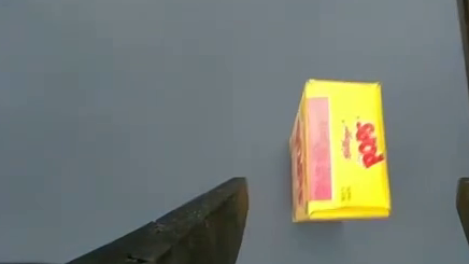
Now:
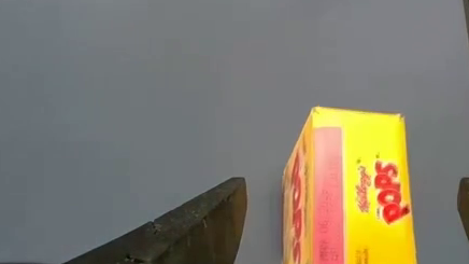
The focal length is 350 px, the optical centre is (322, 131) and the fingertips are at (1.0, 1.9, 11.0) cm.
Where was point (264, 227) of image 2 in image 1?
[275, 184]
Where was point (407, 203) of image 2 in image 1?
[381, 152]
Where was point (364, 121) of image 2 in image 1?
[347, 90]
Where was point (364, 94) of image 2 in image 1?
[358, 65]
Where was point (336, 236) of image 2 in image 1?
[326, 177]
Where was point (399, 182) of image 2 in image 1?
[375, 137]
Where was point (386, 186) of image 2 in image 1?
[365, 140]
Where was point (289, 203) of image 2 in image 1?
[295, 161]
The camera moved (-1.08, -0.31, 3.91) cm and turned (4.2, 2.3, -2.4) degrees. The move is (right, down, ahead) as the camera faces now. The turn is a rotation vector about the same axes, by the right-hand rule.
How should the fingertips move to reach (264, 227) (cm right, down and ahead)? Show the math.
Match in image 1: (275, 184)
Lens distortion: small
Corrected for the turn = (275, 184) rotated by (-4.2, -2.3, 2.4) degrees = (257, 209)
Disparity in y = 209 − 227 = -18 px
Pixels from centre = 209 − 131 = 78 px
Depth = (focal length × move down − pixels from centre × move ahead) ÷ disparity = (350 × (-0.31) − 78 × 3.91) ÷ (-18) = (-108.5 − 304.98) ÷ (-18) = -413.48 ÷ (-18) = 23.0 cm
Right of the camera = (x − centre x) × depth ÷ focal length = (264 − 322) × 23.0 ÷ 350 = -3.8 cm
Down from the camera = (y − centre y) × depth ÷ focal length = (227 − 131) × 23.0 ÷ 350 = 6.3 cm
Offset = (right, down, depth) − fingertips = (-3.8, 6.3, 23.0) − (1.0, 1.9, 11.0) = (-4.8, 4.4, 12.0) cm
Between the fingers? no
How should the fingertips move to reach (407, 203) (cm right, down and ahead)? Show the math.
Match in image 1: (381, 152)
Lens distortion: small
Corrected for the turn = (381, 152) rotated by (-4.2, -2.3, 2.4) degrees = (366, 180)
Disparity in x = 366 − 407 = -41 px
Pixels from centre = 366 − 322 = 44 px
Depth = (focal length × move right − pixels from centre × move ahead) ÷ disparity = (350 × (-1.08) − 44 × 3.91) ÷ (-41) = (-378 − 172.04) ÷ (-41) = -550.04 ÷ (-41) = 13.4 cm
Right of the camera = (x − centre x) × depth ÷ focal length = (407 − 322) × 13.4 ÷ 350 = 3.3 cm
Down from the camera = (y − centre y) × depth ÷ focal length = (203 − 131) × 13.4 ÷ 350 = 2.8 cm
Offset = (right, down, depth) − fingertips = (3.3, 2.8, 13.4) − (1.0, 1.9, 11.0) = (2.3, 0.9, 2.4) cm
Between the fingers? no
